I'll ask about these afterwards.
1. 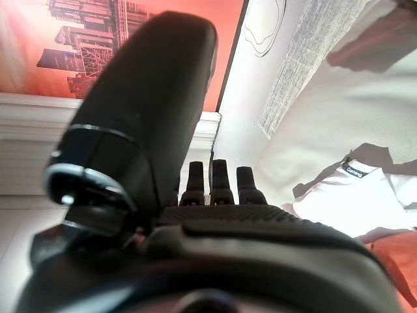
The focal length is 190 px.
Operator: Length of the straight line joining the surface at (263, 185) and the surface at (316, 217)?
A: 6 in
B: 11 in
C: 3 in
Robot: B
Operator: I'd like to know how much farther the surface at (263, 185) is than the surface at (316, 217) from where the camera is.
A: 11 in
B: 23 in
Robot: A
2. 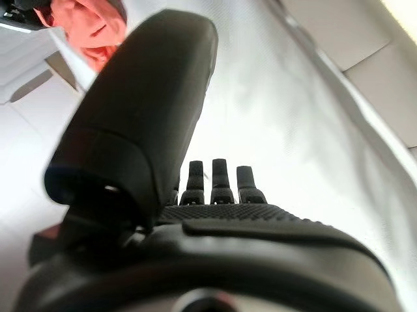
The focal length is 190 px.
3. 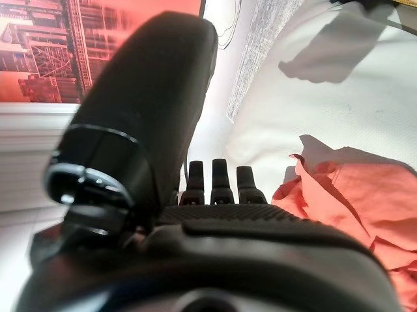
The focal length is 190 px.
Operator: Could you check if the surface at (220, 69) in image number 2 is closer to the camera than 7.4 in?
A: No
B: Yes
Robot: A
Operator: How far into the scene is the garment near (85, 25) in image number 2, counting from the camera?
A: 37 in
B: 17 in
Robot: B
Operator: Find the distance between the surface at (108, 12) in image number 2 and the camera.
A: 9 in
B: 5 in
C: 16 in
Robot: C
